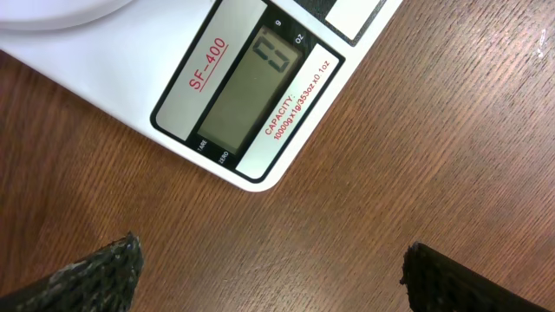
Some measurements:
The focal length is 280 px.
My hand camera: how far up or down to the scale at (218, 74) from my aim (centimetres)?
5.2 centimeters up
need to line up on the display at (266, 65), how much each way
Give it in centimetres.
0.4 centimeters left, 5.5 centimeters up
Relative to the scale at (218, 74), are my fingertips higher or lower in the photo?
lower
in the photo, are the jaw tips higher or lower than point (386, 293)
higher
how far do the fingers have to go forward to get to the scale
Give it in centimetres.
roughly 4.7 centimeters
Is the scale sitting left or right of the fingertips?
left
